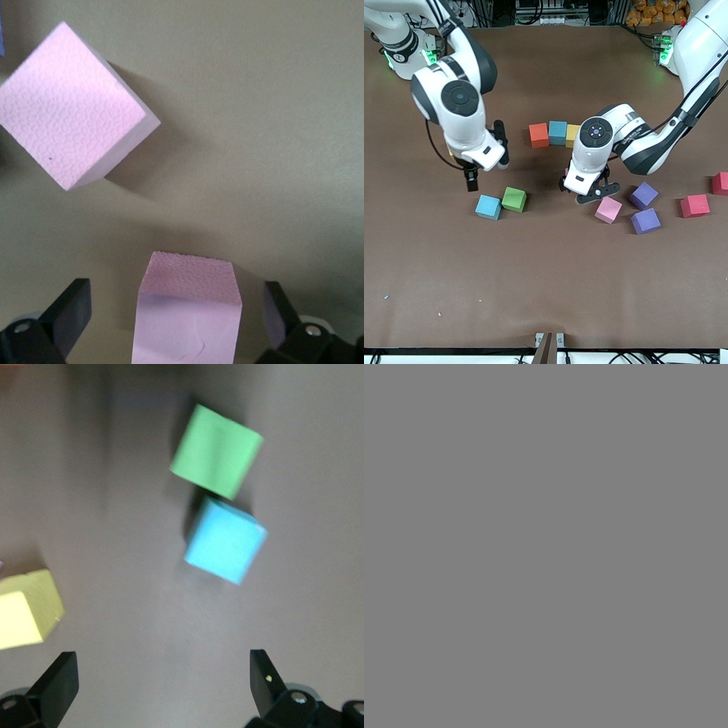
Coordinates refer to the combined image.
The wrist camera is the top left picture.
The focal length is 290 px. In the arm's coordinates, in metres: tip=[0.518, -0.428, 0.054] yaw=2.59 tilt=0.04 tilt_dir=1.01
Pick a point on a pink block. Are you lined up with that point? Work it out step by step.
Pink block: at (186, 308)
Spot straight below the gripper: (178, 291)
Error right in the picture ≈ 0.006 m
Error up in the picture ≈ -0.007 m
Picture right, in the arm's axes = (cos(yaw), sin(yaw)) = (cos(2.59), sin(2.59)) = (-0.852, 0.524)
Picture up, in the arm's axes = (-sin(yaw), cos(yaw)) = (-0.524, -0.852)
Move = error right × picture right + error up × picture up = 0.006 × (-0.852, 0.524) + (-0.007) × (-0.524, -0.852) = (-0.001, 0.009) m
New position = tip + move = (0.518, -0.428) + (-0.001, 0.009) = (0.517, -0.419) m
Distance to move = √((-0.001)² + 0.009²) = 0.009 m
Lined up (within 0.02 m)? 0.009 < 0.02, so yes
